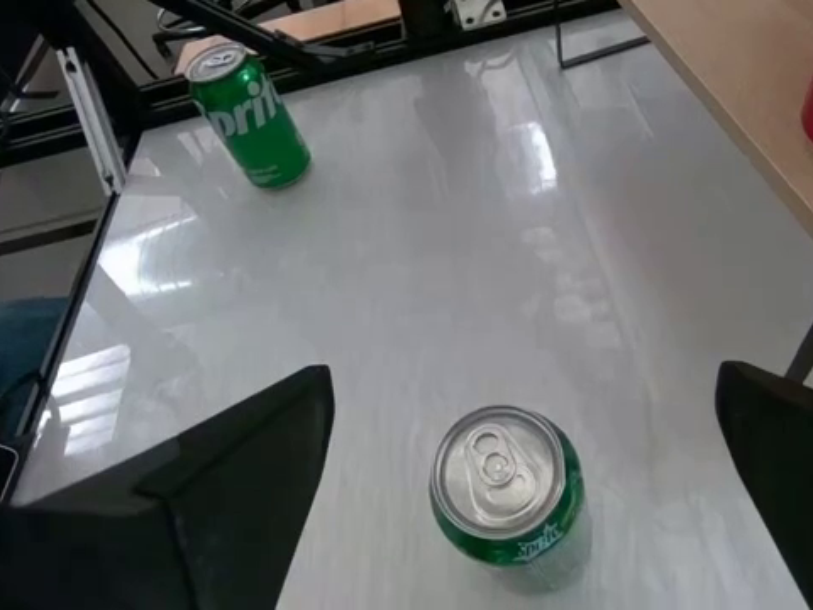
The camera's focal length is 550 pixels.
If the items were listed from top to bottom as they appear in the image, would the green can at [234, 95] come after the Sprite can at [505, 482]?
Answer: no
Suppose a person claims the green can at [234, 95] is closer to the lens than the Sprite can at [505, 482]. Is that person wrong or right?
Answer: wrong
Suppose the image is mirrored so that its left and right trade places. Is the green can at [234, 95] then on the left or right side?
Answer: right
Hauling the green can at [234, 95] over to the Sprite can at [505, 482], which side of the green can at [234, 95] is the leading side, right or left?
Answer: right
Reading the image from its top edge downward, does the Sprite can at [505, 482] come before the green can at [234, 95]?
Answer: no
